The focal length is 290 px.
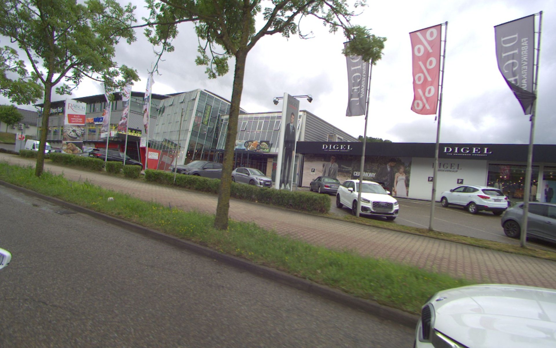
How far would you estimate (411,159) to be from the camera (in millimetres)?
23472

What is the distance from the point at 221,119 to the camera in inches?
1493

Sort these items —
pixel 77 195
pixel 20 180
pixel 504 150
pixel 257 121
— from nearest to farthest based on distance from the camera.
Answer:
pixel 77 195
pixel 20 180
pixel 504 150
pixel 257 121

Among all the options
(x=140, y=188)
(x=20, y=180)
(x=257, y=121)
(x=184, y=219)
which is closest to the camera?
(x=184, y=219)

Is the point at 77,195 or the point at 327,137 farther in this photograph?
the point at 327,137

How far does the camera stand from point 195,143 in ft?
127

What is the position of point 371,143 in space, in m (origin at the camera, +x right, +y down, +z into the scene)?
(7.62, -3.05, 23.73)

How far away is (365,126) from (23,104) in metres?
23.8

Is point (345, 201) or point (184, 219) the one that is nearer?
point (184, 219)

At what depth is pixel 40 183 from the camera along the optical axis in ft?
34.5

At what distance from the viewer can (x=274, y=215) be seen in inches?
407

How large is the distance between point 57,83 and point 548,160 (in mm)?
26868

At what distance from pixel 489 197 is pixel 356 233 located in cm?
1313

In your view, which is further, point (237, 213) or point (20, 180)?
point (20, 180)

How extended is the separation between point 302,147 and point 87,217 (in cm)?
2159

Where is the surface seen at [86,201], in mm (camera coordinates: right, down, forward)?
(-5691, 551, 8451)

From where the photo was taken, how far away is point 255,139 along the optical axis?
3410 cm

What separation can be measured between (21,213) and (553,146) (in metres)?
25.8

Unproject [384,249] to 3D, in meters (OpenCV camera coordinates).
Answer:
(2.59, 1.61, 7.06)

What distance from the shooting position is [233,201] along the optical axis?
12.9 m

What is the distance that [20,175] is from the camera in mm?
12155

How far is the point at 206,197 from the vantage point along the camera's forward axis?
1323 cm

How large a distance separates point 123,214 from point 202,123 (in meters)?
30.3
